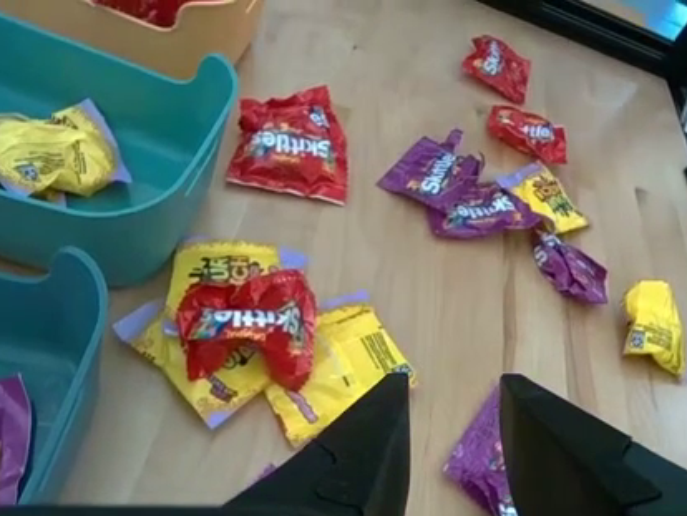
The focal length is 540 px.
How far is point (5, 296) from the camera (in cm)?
23.4
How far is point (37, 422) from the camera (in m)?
0.243
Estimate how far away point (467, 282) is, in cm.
38.4
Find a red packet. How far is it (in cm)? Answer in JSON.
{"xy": [289, 158], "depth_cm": 37.1}
